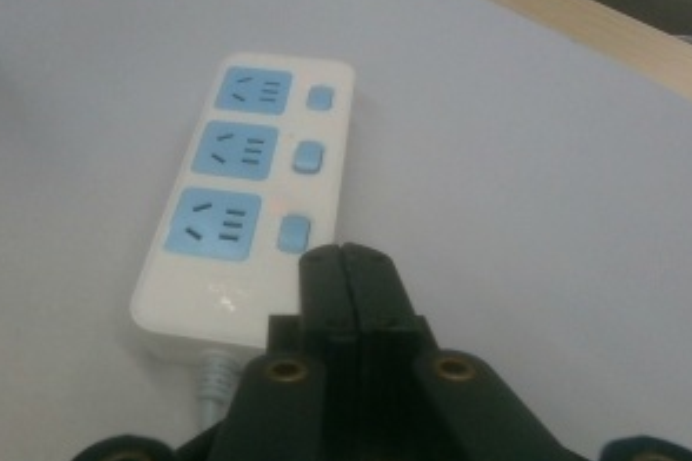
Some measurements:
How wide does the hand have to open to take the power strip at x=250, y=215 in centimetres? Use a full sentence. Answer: For the power strip at x=250, y=215, the width is 7.1 cm.
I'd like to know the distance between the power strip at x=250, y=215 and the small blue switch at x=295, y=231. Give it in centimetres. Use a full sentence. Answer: The distance from the power strip at x=250, y=215 to the small blue switch at x=295, y=231 is 2.0 cm.
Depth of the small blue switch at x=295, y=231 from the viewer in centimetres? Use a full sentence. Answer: The small blue switch at x=295, y=231 lies at roughly 20.7 cm from the camera.
